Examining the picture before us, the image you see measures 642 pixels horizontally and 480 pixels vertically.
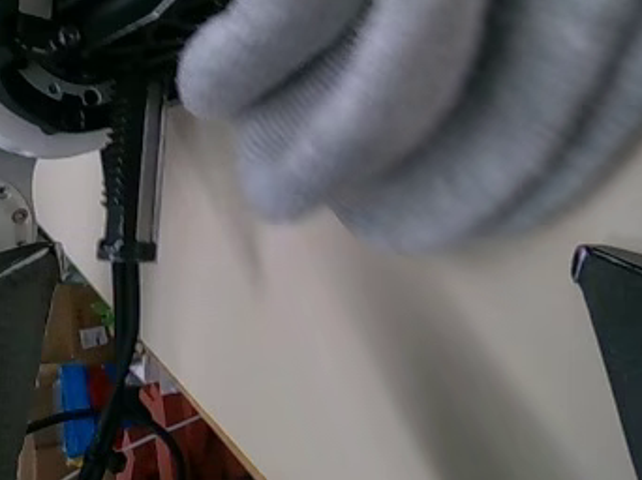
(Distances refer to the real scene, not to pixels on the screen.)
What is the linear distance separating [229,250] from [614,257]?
0.487 ft

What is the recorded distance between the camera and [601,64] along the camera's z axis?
0.293ft

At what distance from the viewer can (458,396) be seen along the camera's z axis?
0.444 ft

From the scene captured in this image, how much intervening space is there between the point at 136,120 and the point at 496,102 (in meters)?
0.099

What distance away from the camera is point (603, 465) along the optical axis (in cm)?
10.7

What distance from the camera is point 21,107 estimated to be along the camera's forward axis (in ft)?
0.547

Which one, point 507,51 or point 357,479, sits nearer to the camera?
point 507,51

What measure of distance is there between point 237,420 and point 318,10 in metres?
0.159

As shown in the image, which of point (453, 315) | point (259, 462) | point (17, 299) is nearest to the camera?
point (17, 299)

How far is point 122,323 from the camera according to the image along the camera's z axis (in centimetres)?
19.4

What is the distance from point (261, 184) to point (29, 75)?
7.9 cm

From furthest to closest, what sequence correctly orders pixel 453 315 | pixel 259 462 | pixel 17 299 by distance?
pixel 259 462, pixel 453 315, pixel 17 299

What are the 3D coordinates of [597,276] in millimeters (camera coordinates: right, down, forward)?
(36, 5, 98)

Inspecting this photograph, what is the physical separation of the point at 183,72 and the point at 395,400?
0.080m

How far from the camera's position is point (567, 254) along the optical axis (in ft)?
0.348

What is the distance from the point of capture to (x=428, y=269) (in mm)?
139

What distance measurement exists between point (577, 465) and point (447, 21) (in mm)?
67

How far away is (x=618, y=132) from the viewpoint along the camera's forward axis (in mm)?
94

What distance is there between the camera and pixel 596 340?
105 mm

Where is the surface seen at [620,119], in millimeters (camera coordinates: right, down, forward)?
(37, -15, 93)

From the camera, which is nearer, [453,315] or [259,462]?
[453,315]

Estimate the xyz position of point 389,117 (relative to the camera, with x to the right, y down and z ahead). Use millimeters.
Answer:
(9, -16, 96)
